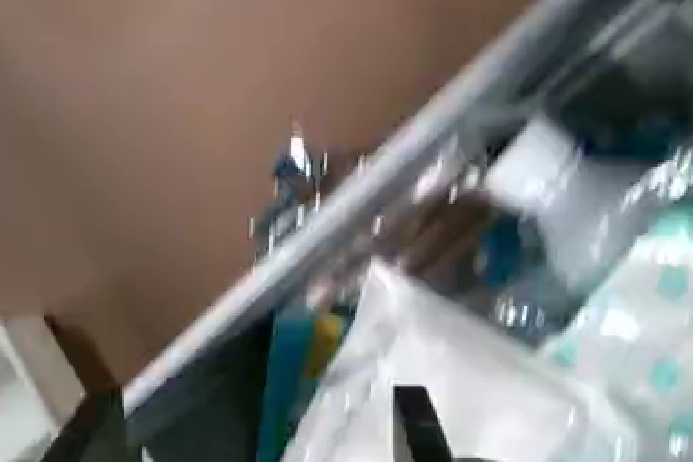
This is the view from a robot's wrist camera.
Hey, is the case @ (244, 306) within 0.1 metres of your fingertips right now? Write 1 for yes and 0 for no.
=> 1
